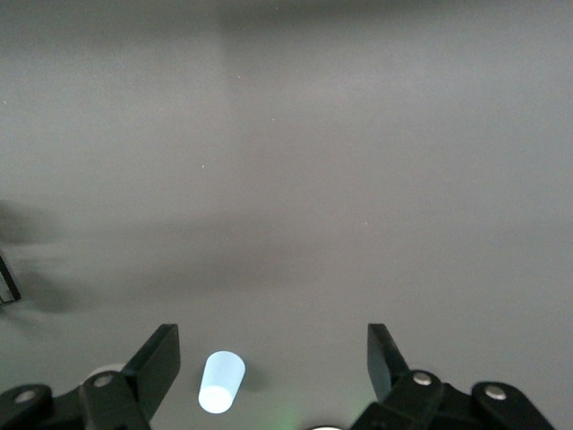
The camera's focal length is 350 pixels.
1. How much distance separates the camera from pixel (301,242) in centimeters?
roughly 59.2cm
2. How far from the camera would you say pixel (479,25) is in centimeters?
roughly 49.4cm
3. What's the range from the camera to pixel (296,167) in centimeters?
roughly 55.7cm
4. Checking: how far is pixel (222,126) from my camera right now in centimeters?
roughly 54.2cm
